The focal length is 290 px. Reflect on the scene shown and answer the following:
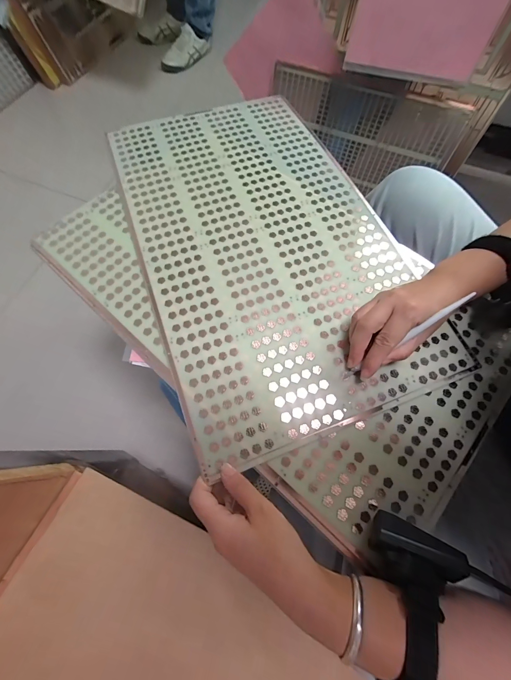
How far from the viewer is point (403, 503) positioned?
0.29m

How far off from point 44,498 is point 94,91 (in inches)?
60.31

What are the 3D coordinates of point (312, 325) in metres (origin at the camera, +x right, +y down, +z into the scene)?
(0.068, -0.017, 0.347)

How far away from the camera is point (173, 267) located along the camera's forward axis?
0.38 m

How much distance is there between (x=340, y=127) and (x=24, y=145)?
3.877 feet

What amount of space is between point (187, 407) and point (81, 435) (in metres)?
0.45

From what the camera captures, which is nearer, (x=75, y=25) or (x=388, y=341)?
(x=388, y=341)

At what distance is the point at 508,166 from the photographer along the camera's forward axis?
1.09 meters

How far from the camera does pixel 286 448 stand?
0.989 ft

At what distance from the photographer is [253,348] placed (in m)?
0.34

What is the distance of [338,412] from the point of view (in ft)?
1.03

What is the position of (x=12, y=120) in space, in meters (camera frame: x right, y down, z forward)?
(-0.945, -0.854, 1.131)

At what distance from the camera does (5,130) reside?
110.9cm

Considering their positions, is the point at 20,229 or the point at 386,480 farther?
the point at 20,229

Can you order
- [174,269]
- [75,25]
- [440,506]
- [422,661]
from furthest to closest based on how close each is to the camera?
[75,25] > [174,269] > [440,506] > [422,661]

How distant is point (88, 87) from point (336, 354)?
5.049ft

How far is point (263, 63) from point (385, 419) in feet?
2.36

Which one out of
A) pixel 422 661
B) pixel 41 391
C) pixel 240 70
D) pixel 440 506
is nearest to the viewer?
pixel 422 661

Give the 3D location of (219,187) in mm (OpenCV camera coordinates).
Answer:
(-53, -227, 432)

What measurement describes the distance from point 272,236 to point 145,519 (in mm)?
386

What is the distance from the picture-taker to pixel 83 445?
619mm

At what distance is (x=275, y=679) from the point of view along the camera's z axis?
322 mm

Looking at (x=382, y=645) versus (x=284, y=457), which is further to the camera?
(x=284, y=457)
